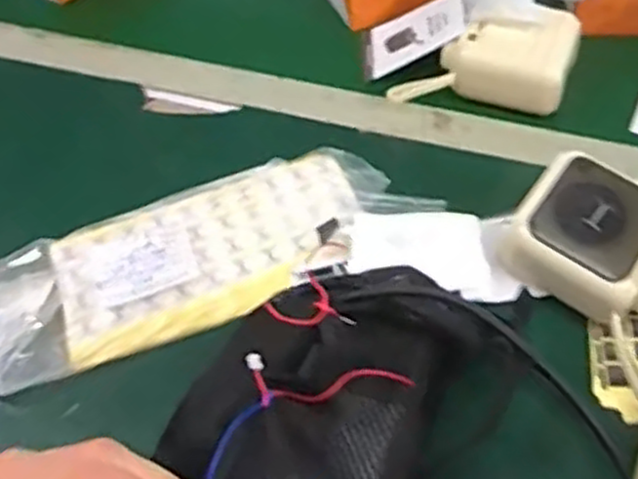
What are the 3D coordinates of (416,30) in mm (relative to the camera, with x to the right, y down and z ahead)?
(86, -185, 656)

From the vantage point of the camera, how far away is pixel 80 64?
703 millimetres

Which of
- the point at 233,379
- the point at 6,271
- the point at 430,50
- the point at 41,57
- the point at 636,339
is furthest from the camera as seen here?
the point at 41,57

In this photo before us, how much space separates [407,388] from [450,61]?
0.990 ft

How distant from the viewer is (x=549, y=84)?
569 mm

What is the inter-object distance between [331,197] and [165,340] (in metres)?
0.15

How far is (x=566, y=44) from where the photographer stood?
23.30 inches

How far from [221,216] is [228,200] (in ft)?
0.05

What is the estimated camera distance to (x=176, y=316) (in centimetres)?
52.6

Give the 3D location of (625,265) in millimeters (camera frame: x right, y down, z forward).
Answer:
(189, 16, 444)

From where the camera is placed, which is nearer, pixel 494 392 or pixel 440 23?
pixel 494 392

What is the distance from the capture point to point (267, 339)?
0.41 metres

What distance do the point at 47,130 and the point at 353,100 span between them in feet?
0.82

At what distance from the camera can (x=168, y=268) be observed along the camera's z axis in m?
0.55

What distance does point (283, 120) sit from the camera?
621mm

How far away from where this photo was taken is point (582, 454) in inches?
16.93

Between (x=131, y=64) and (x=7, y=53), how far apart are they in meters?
0.11

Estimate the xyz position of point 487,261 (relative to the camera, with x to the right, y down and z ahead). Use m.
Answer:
(0.113, 0.015, 0.499)

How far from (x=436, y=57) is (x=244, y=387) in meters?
0.35

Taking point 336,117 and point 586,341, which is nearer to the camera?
point 586,341

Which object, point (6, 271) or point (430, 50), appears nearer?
point (6, 271)

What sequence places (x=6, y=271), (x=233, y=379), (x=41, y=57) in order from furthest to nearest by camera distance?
1. (x=41, y=57)
2. (x=6, y=271)
3. (x=233, y=379)

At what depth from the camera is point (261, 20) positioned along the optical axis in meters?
1.04
